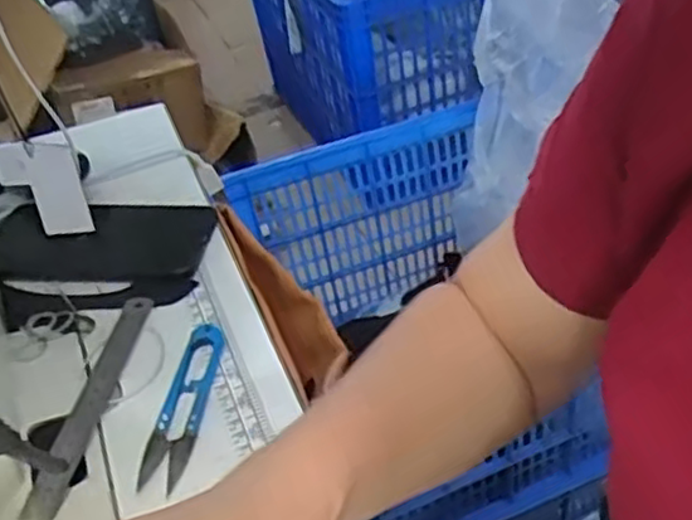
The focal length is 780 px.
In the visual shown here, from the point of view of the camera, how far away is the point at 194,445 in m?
0.453

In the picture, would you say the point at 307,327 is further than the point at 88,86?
No

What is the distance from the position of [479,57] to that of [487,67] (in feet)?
0.074

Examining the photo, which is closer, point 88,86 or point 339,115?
point 88,86

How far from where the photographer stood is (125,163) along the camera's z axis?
66.4cm

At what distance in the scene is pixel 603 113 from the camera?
295 mm

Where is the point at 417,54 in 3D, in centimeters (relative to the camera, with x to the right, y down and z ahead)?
(14.6, -41.5, 159.3)

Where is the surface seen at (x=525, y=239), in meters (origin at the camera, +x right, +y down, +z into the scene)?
(0.083, -0.009, 0.357)

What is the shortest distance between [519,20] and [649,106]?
65.3 centimetres

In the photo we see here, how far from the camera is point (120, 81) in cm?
156.2

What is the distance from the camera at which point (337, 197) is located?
1028 mm

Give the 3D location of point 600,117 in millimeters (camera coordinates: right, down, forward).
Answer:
(99, -55, 298)

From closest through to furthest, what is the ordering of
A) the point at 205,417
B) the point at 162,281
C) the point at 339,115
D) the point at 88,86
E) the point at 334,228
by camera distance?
the point at 205,417
the point at 162,281
the point at 334,228
the point at 88,86
the point at 339,115

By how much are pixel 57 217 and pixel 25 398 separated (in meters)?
0.119

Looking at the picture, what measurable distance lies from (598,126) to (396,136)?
71.5 centimetres

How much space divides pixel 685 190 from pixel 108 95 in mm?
1440

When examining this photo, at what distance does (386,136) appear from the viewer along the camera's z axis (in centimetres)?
100.0

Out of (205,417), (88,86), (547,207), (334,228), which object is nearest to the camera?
(547,207)

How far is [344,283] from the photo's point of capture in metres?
1.128

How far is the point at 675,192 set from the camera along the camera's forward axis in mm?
261

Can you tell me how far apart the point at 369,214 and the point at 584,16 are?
0.371 meters

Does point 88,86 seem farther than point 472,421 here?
Yes

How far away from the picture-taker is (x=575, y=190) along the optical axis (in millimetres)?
326
